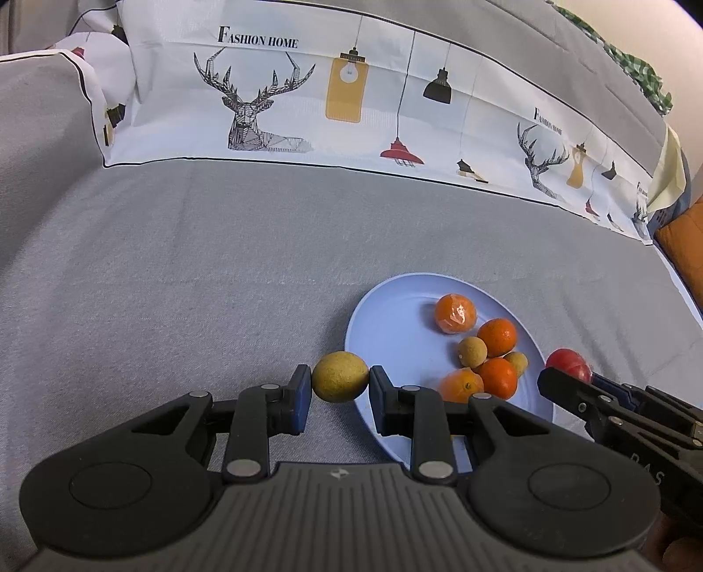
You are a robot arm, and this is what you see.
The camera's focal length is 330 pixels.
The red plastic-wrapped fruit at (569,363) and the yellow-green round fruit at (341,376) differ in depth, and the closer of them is the yellow-green round fruit.
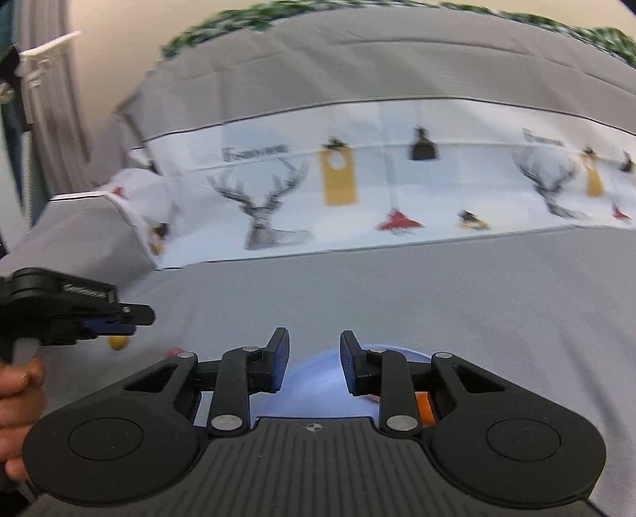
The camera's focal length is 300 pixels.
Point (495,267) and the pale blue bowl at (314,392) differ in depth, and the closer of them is the pale blue bowl at (314,392).
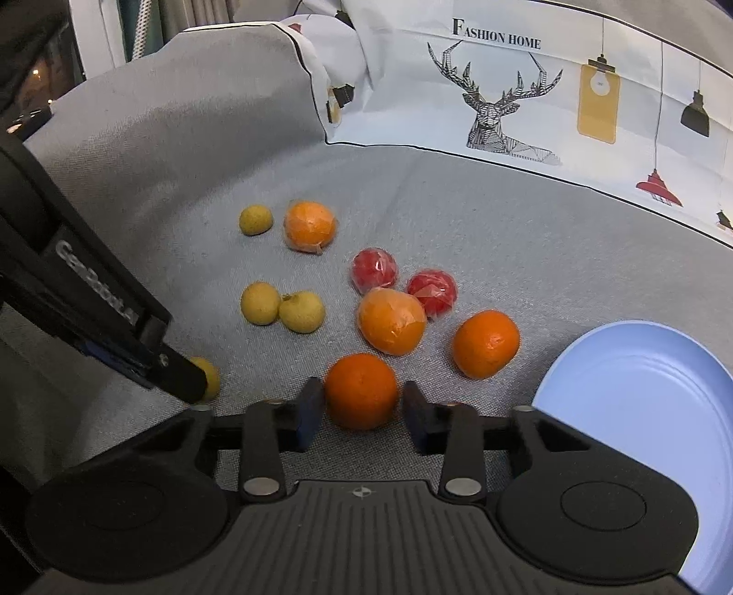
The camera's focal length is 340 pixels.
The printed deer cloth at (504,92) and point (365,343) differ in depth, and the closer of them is point (365,343).
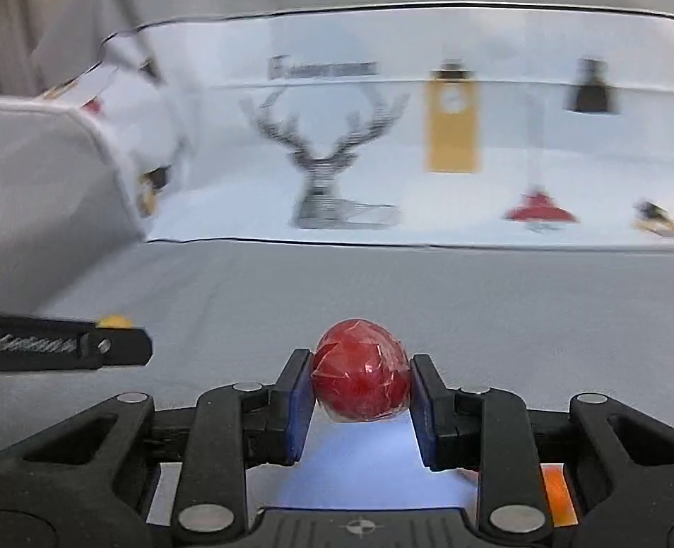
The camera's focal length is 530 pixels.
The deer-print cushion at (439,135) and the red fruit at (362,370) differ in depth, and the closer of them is the red fruit.
